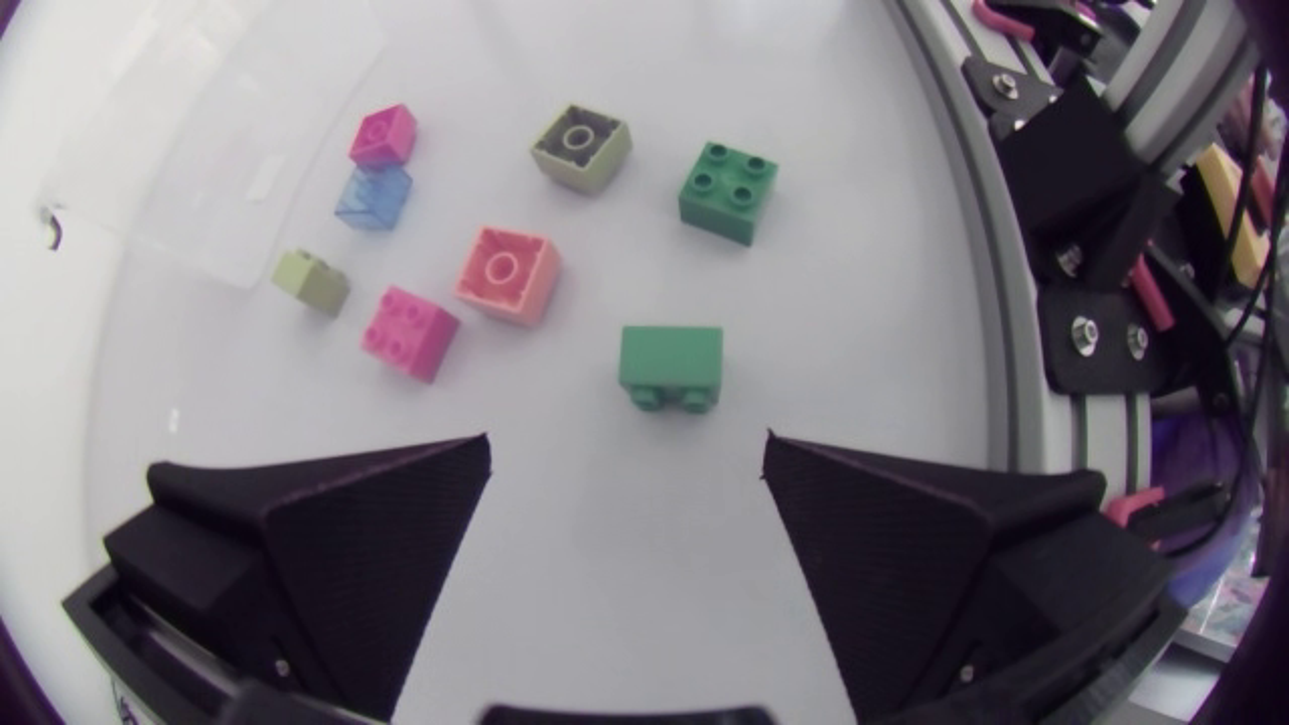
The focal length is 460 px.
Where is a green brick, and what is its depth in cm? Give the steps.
Location: (671, 363)
Edge pixels: (619, 370), (720, 370)
Size in pixels = 720 - 619 = 101 px
Physical size ≈ 3.1 cm
Distance from the camera = focal length · physical size / size in pixels = 460 · 3.1 / 101 = 14.1 cm
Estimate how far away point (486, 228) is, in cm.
17.6
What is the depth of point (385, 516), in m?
0.06
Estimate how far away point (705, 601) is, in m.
0.14
